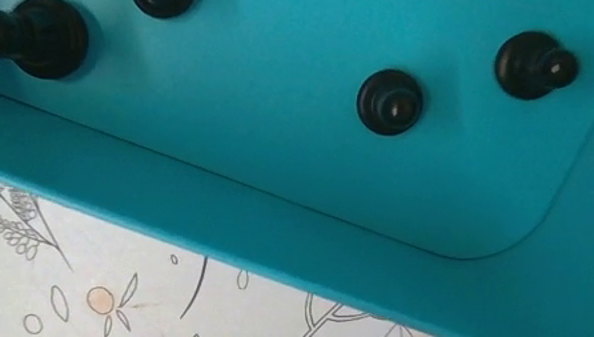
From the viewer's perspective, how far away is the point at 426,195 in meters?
0.149

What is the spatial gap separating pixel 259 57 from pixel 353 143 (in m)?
0.032

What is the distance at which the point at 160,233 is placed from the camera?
0.301ft

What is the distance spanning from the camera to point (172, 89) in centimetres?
14.4

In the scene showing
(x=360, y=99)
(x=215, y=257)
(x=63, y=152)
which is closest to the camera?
(x=215, y=257)

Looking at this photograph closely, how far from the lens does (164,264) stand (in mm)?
157

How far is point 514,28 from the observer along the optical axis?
140mm

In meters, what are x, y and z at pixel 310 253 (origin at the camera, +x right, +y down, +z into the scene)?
(0.003, 0.017, 0.109)

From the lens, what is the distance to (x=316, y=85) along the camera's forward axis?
0.471ft

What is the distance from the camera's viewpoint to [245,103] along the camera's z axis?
14.5 cm

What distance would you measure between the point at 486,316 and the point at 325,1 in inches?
3.14

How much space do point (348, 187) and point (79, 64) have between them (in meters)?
0.074

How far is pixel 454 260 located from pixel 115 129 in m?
0.095

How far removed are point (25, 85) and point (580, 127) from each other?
139 millimetres

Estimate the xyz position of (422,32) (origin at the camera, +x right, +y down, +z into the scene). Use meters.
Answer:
(0.030, -0.032, 0.140)

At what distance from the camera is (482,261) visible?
14.9 cm

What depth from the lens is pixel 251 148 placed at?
147mm

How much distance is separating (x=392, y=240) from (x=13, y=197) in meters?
0.103

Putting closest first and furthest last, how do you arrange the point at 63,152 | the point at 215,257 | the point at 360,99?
the point at 215,257
the point at 63,152
the point at 360,99

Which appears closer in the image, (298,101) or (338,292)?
(338,292)

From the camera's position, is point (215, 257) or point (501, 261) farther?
point (501, 261)

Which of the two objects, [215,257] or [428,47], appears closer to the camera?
[215,257]

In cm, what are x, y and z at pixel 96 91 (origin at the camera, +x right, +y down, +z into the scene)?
(-5.1, -1.9, 14.5)
